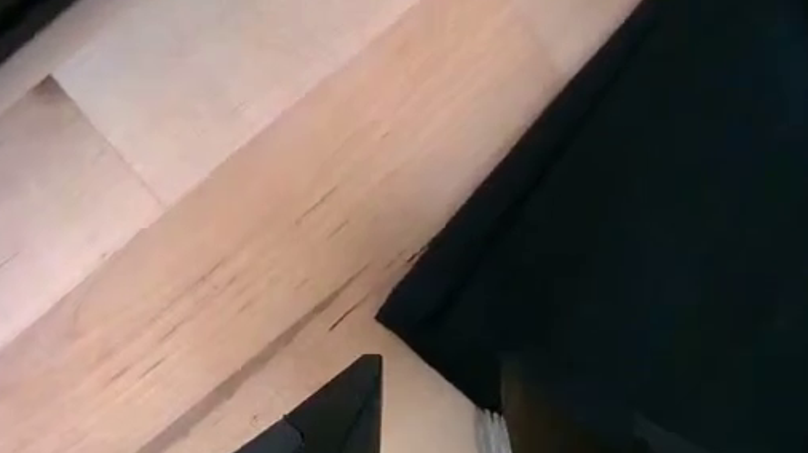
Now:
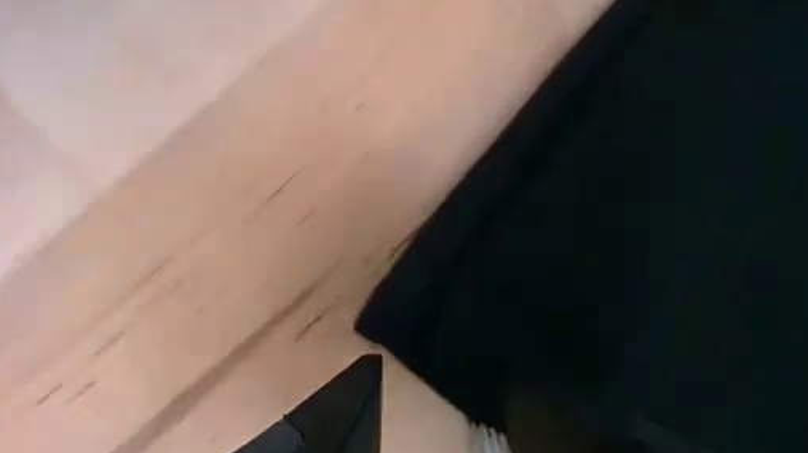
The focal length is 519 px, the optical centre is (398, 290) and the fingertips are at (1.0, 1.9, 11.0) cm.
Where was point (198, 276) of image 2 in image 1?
[246, 276]
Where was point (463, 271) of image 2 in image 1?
[472, 274]
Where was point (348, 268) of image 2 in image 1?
[374, 270]
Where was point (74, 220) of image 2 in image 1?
[145, 227]
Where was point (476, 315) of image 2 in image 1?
[482, 311]
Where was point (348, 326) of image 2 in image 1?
[373, 318]
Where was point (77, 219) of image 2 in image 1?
[148, 226]
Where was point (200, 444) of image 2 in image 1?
[244, 422]
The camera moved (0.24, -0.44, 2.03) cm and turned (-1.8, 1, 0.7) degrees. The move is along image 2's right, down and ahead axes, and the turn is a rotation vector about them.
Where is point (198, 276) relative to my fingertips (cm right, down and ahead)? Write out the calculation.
Same point in image 1: (246, 276)
Lens distortion: small
With the camera's turn undone = (246, 276) rotated by (1.8, -1, -0.7) degrees = (236, 261)
Disparity in x = 236 - 198 = 38 px
Pixels from centre = 236 - 398 = -162 px
Depth = (focal length * move right - pixels from centre * move ahead) / disparity = (519 * 0.24 - (-162) * 2.03) / 38 = (124.56 - (-328.86)) / 38 = 453.42 / 38 = 11.9 cm
Right of the camera = (x - centre x) * depth / focal length = (198 - 398) * 11.9 / 519 = -4.6 cm
Down from the camera = (y - centre y) * depth / focal length = (276 - 290) * 11.9 / 519 = -0.3 cm
From the fingertips = (right, down, depth) - fingertips = (-4.6, -0.3, 11.9) - (1.0, 1.9, 11.0) = (-5.6, -2.2, 0.9) cm
Between the fingers? no
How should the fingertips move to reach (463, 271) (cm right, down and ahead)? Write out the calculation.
Same point in image 1: (472, 274)
Lens distortion: small
With the camera's turn undone = (472, 274) rotated by (1.8, -1, -0.7) degrees = (463, 257)
Disparity in y = 257 - 271 = -14 px
Pixels from centre = 257 - 290 = -33 px
Depth = (focal length * move down - pixels from centre * move ahead) / disparity = (519 * (-0.44) - (-33) * 2.03) / (-14) = (-228.36 - (-66.99)) / (-14) = -161.37 / (-14) = 11.5 cm
Right of the camera = (x - centre x) * depth / focal length = (463 - 398) * 11.5 / 519 = 1.4 cm
Down from the camera = (y - centre y) * depth / focal length = (271 - 290) * 11.5 / 519 = -0.4 cm
From the fingertips = (right, down, depth) - fingertips = (1.4, -0.4, 11.5) - (1.0, 1.9, 11.0) = (0.4, -2.3, 0.5) cm
Between the fingers? no
